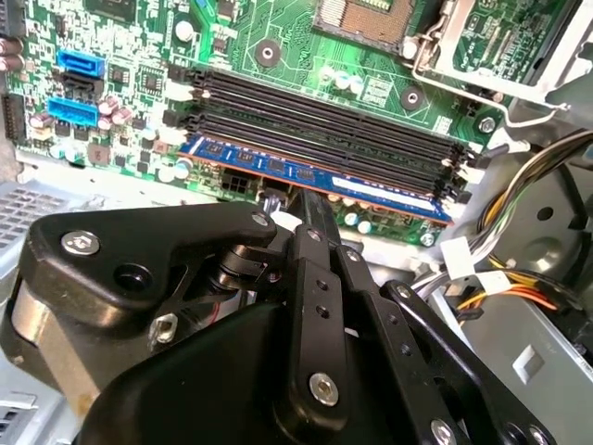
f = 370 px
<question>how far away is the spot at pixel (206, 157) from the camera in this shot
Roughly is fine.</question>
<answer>0.16 m.</answer>
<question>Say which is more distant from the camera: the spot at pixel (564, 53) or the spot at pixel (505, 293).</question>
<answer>The spot at pixel (505, 293).</answer>
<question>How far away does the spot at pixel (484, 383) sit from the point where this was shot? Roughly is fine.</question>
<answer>0.09 m.</answer>
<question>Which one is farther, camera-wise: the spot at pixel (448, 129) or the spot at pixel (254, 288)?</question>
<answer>The spot at pixel (448, 129).</answer>
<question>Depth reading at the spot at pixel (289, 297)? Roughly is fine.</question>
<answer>0.09 m.</answer>
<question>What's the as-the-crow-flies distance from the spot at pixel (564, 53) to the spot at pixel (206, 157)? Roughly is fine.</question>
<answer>0.16 m.</answer>
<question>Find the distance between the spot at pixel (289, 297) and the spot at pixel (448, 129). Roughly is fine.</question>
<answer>0.15 m.</answer>
